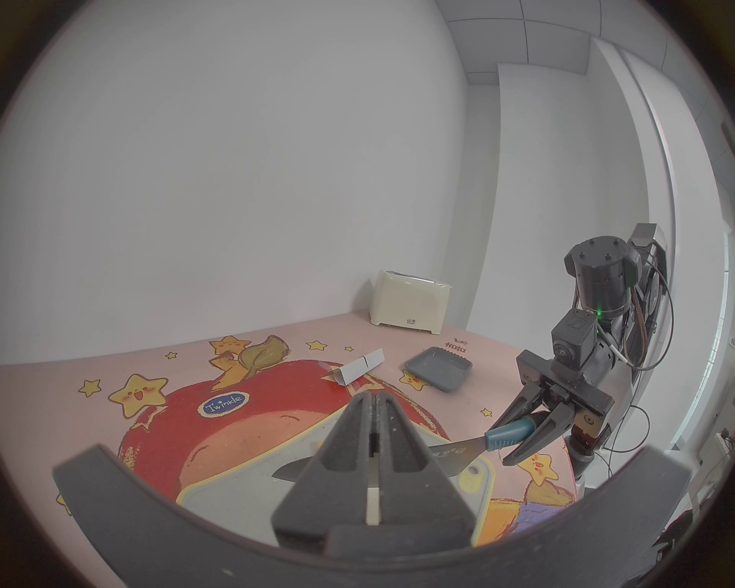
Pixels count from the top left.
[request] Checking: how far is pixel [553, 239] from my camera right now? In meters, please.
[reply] 1.006
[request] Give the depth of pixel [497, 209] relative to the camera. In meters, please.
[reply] 1.199
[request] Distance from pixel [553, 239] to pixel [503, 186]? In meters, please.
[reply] 0.505
